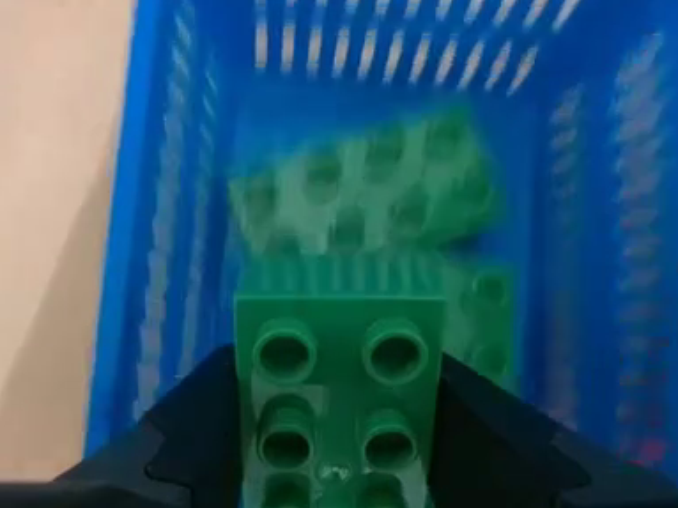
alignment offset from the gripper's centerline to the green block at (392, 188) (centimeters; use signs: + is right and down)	+1.6, -2.7
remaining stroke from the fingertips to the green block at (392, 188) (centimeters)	4.4
